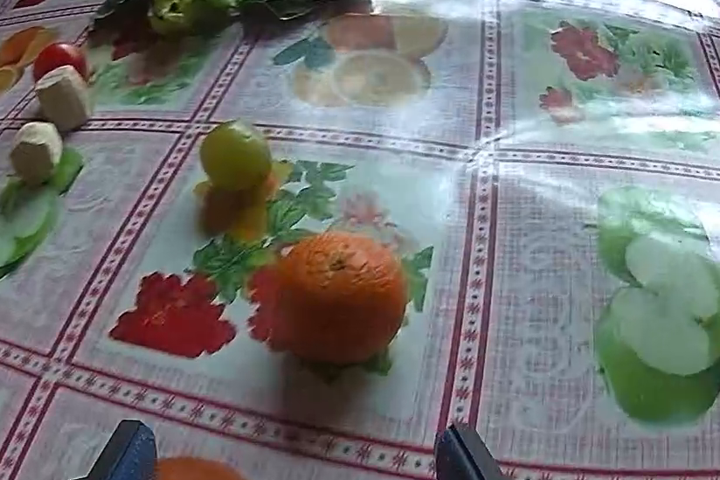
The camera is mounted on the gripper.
The real-world width of the orange at <340, 286> is close to 3.4 centimetres.
The span of the small lime at <233, 148> from edge to edge is 2.6 centimetres.
Taking depth into account, the orange at <340, 286> and the small lime at <233, 148> are 7.8 centimetres apart.
